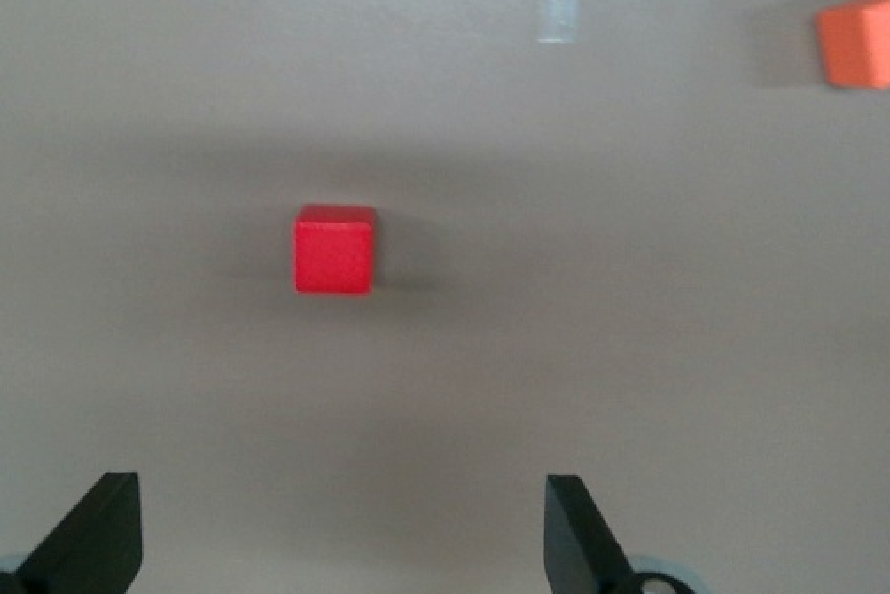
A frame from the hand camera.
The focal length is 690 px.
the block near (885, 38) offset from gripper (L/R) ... Right: 11.8in
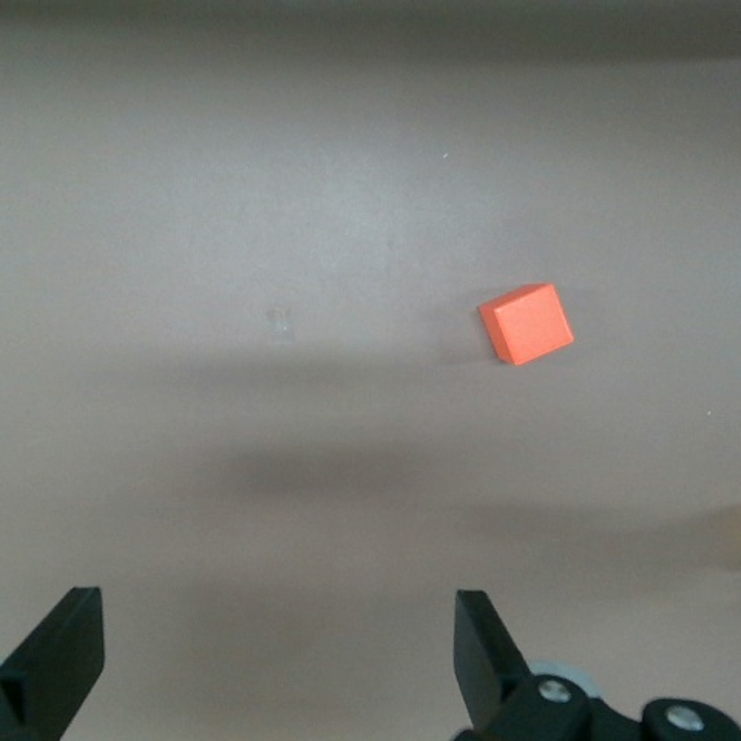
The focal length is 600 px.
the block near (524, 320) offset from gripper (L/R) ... Right: 6.6in
